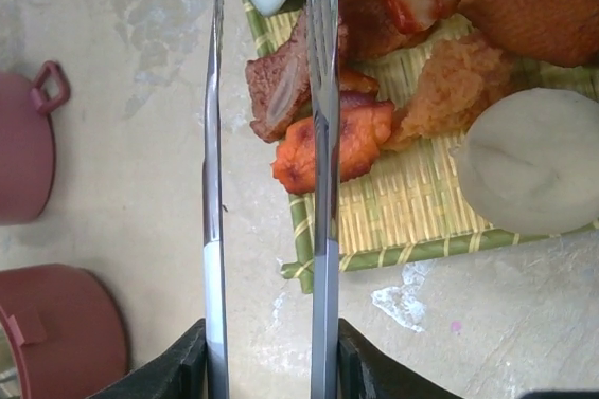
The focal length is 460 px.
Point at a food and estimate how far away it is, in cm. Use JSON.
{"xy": [543, 165], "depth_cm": 16.7}
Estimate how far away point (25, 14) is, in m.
0.409
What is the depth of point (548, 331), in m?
0.215
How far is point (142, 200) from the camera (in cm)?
35.6
